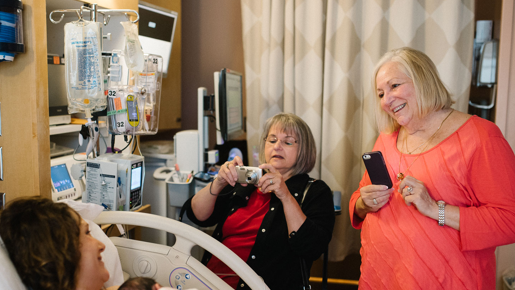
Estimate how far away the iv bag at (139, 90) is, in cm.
197.0
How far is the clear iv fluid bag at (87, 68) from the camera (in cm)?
182.7
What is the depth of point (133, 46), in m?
1.947
